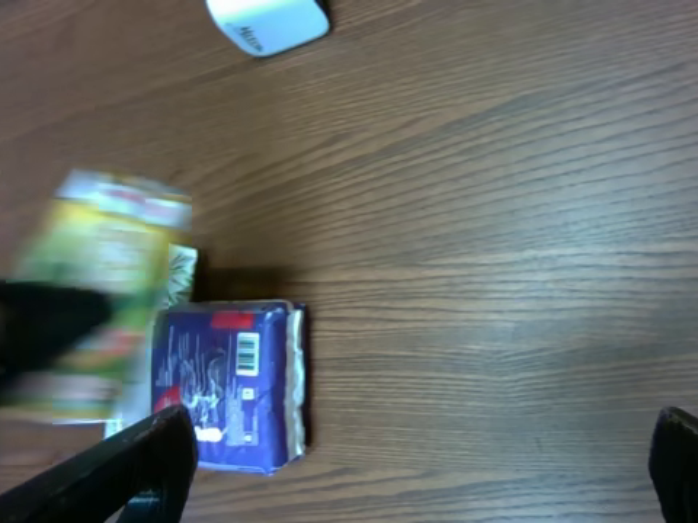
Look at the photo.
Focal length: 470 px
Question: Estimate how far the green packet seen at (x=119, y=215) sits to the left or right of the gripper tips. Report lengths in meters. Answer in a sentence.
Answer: Measured left/right from the fingertips, the green packet seen at (x=119, y=215) sits 0.162 meters left.

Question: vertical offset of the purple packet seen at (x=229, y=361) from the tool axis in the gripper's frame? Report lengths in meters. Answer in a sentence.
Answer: The up/down move of the end effector in its own frame that lines it up with the purple packet seen at (x=229, y=361) is 0.156 meters down.

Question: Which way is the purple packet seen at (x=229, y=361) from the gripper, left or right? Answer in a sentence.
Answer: To center on the purple packet seen at (x=229, y=361), the arm must translate left.

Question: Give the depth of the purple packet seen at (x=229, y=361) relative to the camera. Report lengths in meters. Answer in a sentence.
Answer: The camera depth at the purple packet seen at (x=229, y=361) is 0.372 meters.

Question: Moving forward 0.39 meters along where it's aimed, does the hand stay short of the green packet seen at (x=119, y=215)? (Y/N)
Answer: N

